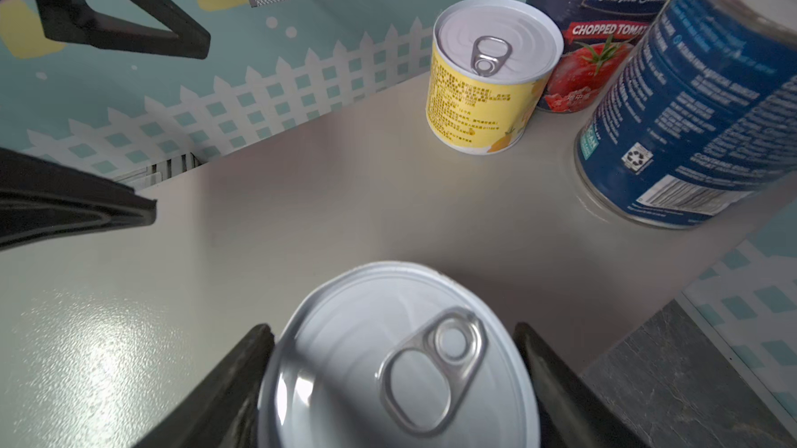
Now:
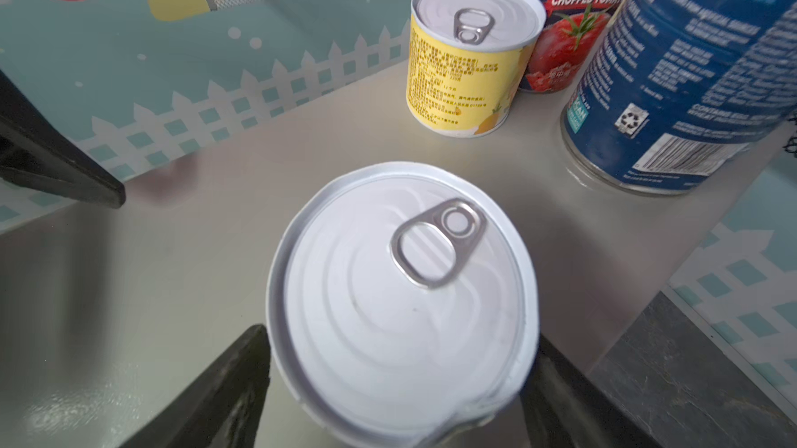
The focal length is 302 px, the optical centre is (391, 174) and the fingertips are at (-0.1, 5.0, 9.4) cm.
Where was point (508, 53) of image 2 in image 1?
[521, 85]
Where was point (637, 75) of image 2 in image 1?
[645, 118]
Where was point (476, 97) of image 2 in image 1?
[489, 121]
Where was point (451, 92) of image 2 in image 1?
[465, 115]
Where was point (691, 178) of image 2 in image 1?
[695, 216]
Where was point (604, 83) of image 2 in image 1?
[614, 118]
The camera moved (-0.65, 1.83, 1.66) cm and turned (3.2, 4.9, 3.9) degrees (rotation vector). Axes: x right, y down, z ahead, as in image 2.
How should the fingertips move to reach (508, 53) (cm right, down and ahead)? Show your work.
Match in image 1: (521, 85)
Lens distortion: small
Corrected for the turn = (521, 85) rotated by (-3.2, -4.9, -3.9) degrees = (484, 98)
Disparity in y = 98 - 53 = 45 px
Pixels from centre = 98 - 174 = -76 px
Depth = (focal length * move down - pixels from centre * move ahead) / disparity = (302 * 1.83 - (-76) * 1.66) / 45 = (552.66 - (-126.16)) / 45 = 678.82 / 45 = 15.1 cm
Right of the camera ~ 5.9 cm
Down from the camera ~ -5.7 cm
From the fingertips = (right, down, depth) - fingertips = (5.9, -5.7, 15.1) - (-0.1, 5.0, 9.4) = (6.0, -10.7, 5.7) cm
Between the fingers? no
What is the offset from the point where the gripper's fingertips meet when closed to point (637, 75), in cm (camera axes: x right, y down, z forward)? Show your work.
Match in image 1: (645, 118)
Lens distortion: small
Corrected for the turn = (645, 118) rotated by (-3.2, -4.9, -3.9) degrees = (598, 123)
Disparity in y = 123 - 75 = 48 px
Pixels from centre = 123 - 174 = -51 px
Depth = (focal length * move down - pixels from centre * move ahead) / disparity = (302 * 1.83 - (-51) * 1.66) / 48 = (552.66 - (-84.66)) / 48 = 637.32 / 48 = 13.3 cm
Right of the camera ~ 10.9 cm
Down from the camera ~ -4.1 cm
From the fingertips = (right, down, depth) - fingertips = (10.9, -4.1, 13.3) - (-0.1, 5.0, 9.4) = (11.0, -9.1, 3.9) cm
Between the fingers? no
